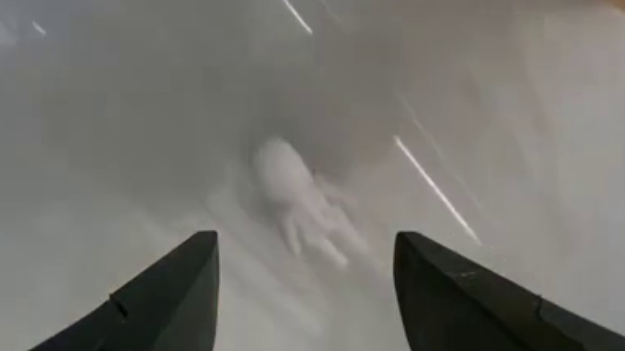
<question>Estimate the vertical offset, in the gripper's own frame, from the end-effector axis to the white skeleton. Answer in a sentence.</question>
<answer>To line the gripper up with the white skeleton in its own frame, it must move 0.4cm up.</answer>
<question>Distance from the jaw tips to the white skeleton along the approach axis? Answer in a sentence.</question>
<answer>For the fingertips to be even with the white skeleton, the arm must advance 2.3cm.</answer>
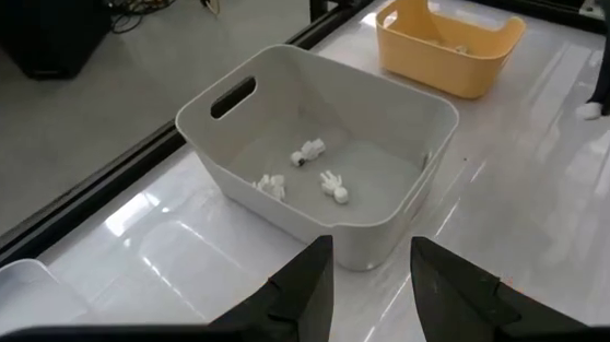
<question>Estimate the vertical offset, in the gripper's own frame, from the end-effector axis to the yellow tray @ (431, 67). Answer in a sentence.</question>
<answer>To line the gripper up with the yellow tray in its own frame, it must move 5.0cm up.</answer>
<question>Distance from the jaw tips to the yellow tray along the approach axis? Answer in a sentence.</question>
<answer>For the fingertips to be even with the yellow tray, the arm must advance 31.4cm.</answer>
